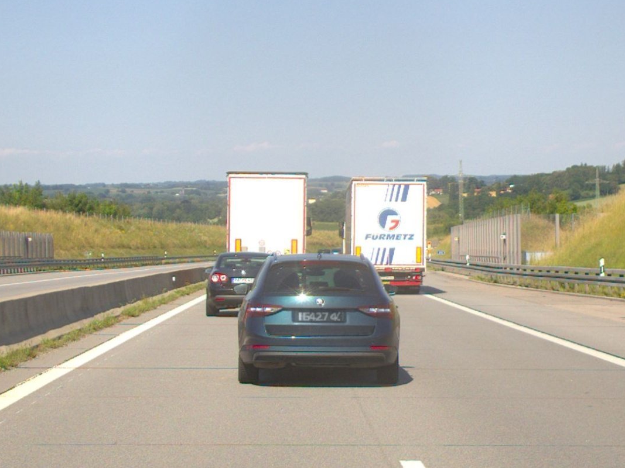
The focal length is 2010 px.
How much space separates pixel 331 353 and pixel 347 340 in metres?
0.23

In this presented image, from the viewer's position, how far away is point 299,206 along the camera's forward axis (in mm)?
63774

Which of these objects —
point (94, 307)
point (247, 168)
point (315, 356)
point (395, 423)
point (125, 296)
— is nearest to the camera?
point (395, 423)

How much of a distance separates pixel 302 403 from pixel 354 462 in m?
5.23

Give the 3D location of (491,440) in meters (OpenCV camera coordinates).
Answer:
(1.43, 1.63, 15.97)

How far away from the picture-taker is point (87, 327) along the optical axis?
34.9 metres

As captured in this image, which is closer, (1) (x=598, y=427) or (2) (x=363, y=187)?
(1) (x=598, y=427)

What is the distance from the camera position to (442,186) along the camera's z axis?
6743 cm

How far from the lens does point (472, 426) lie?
17242mm

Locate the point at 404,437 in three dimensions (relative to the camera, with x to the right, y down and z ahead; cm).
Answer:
(74, 164, 1617)

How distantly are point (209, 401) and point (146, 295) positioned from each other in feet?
93.7

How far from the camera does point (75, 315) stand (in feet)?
113

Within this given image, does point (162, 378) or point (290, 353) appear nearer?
point (290, 353)

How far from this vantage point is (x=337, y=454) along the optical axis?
14.8 m

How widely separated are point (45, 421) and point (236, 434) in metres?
2.09

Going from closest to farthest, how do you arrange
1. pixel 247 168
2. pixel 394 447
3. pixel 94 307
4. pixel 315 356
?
1. pixel 394 447
2. pixel 315 356
3. pixel 94 307
4. pixel 247 168

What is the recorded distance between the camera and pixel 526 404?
19.7 m

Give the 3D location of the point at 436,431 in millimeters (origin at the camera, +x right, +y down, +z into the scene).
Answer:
(1028, 1630, 16637)

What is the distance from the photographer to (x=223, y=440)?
1578 centimetres

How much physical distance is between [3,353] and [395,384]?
18.7ft

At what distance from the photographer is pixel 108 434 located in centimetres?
1626

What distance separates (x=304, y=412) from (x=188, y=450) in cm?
372
